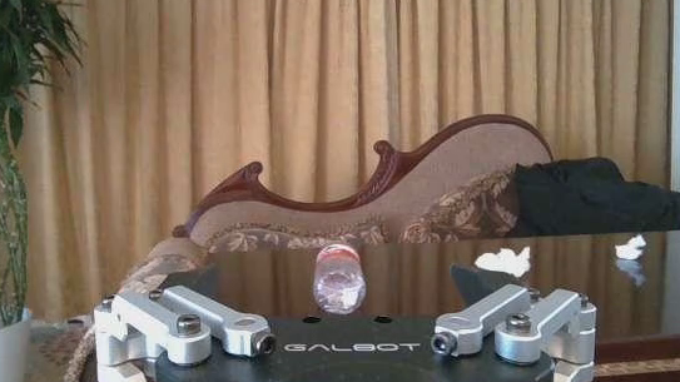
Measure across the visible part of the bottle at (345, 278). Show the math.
True size ≈ 6.5 cm
Edges: (313, 278), (365, 278)
Size in the image = 365 - 313 = 52 px
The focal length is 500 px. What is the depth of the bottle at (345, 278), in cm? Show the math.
Distance = focal length * true size / size in the image = 500 * 6.5 / 52 = 62.5 cm
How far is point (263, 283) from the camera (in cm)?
74.2
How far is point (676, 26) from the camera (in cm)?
241.8
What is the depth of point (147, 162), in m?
2.533
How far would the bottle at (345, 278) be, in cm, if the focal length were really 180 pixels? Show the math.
Distance = focal length * true size / size in the image = 180 * 6.5 / 52 = 22.5 cm
